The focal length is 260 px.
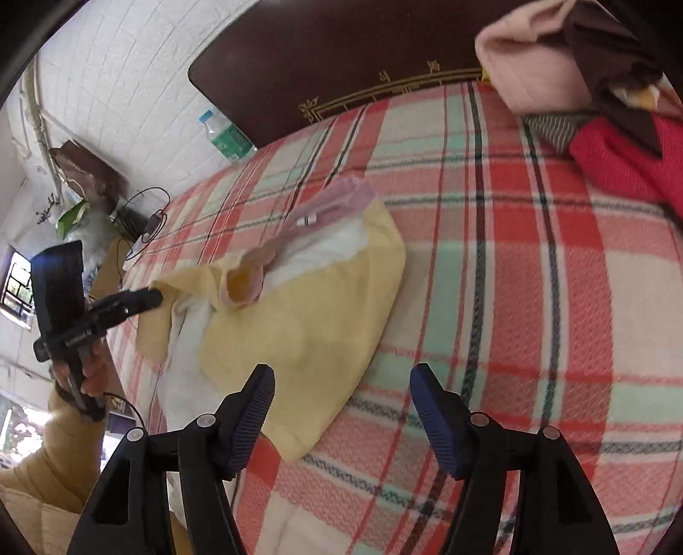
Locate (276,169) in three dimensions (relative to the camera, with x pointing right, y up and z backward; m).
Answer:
(-0.114, 0.220, -0.403)

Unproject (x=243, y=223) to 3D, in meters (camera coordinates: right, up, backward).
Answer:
(-0.155, 0.117, -0.381)

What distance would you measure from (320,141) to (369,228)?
245 mm

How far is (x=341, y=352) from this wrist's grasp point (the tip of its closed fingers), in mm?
60

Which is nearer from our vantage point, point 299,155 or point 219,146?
point 299,155

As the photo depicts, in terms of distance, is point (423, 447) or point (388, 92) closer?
point (423, 447)

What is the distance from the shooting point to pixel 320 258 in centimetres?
22.9

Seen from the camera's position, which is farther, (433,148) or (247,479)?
(433,148)

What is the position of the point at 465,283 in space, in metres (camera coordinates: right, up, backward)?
(0.085, 0.010, -0.169)

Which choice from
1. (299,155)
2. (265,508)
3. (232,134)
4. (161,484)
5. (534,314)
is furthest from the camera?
(232,134)

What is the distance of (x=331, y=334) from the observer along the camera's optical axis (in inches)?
7.81

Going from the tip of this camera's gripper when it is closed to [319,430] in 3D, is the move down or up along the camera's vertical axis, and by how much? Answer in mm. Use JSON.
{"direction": "down", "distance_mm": 60}

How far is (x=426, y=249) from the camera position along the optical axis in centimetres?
19.6

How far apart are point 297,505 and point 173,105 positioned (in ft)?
2.48

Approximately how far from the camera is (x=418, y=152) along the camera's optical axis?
24.1 centimetres

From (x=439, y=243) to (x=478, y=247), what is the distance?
0.03 meters

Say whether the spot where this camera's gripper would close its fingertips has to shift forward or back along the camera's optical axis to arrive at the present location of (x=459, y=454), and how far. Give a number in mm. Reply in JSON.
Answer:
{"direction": "back", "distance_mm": 67}

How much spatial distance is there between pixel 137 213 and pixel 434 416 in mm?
1551

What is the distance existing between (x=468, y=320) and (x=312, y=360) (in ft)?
0.39

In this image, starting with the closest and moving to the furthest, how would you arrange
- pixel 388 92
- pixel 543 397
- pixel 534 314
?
pixel 543 397
pixel 534 314
pixel 388 92

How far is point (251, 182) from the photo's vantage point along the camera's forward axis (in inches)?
17.32

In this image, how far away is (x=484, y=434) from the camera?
65 millimetres

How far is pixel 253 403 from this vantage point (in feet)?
0.29

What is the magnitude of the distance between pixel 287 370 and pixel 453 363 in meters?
0.13

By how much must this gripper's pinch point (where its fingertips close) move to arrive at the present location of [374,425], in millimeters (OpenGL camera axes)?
(20, -49, -33)

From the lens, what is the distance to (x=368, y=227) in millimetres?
213

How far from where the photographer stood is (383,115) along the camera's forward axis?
30.3 cm
